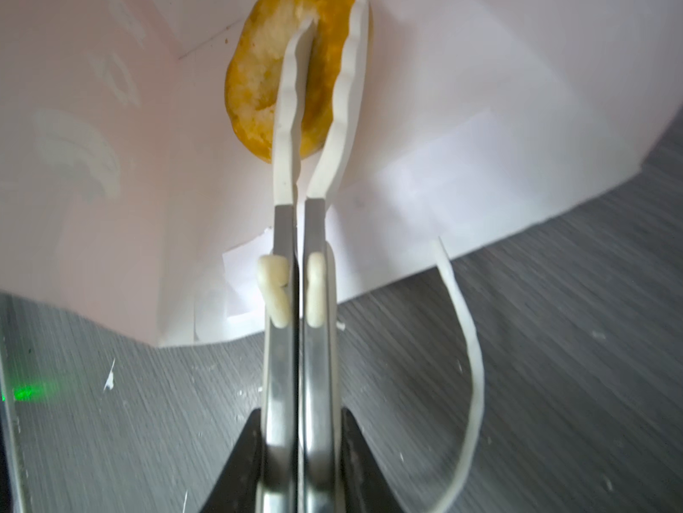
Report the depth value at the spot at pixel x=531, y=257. Roughly 154 mm.
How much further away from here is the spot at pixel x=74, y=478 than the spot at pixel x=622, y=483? by 49 mm
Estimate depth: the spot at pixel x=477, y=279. Depth: 156 mm.
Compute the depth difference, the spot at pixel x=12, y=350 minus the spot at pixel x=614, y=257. The spot at pixel x=12, y=350 is 73 mm farther back.
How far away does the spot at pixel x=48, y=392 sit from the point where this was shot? It's 201 mm away.
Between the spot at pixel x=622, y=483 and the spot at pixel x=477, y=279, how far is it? It comes to 87 mm.
